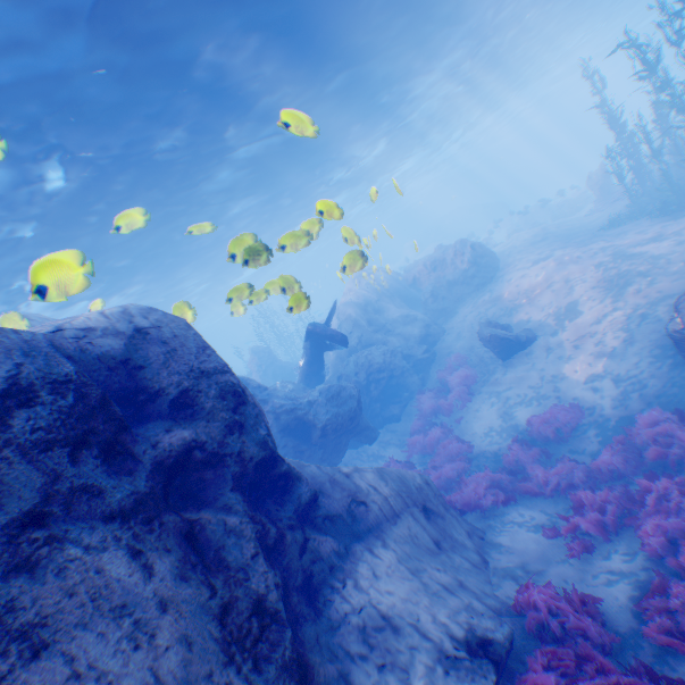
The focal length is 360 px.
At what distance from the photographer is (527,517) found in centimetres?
860

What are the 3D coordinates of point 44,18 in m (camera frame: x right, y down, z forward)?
(-6.19, -6.74, 7.31)

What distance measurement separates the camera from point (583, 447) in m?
9.99

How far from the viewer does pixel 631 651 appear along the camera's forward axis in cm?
487

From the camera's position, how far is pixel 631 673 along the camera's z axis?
14.5ft

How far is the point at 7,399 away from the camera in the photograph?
3413mm

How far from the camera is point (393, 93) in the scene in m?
20.6

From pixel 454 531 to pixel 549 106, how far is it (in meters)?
76.5

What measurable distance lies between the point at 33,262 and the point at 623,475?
21.9m

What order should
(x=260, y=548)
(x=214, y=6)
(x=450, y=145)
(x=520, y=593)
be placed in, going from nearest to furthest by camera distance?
1. (x=260, y=548)
2. (x=520, y=593)
3. (x=214, y=6)
4. (x=450, y=145)

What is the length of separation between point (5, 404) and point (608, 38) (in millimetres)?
58589

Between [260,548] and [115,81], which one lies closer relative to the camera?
[260,548]

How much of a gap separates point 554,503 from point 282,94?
55.2 ft

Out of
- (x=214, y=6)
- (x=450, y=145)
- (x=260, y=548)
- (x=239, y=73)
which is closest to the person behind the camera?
(x=260, y=548)

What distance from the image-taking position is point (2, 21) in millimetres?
6935

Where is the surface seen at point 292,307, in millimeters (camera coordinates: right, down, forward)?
(-859, -608, 6193)

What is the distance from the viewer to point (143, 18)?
8487mm

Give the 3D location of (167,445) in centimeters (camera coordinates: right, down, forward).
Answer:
(-226, 133, 467)

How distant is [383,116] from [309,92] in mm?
9144

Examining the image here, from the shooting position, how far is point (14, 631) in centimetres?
290

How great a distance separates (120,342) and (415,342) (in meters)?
16.2

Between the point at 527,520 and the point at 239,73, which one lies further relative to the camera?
the point at 239,73

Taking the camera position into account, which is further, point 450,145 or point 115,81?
point 450,145
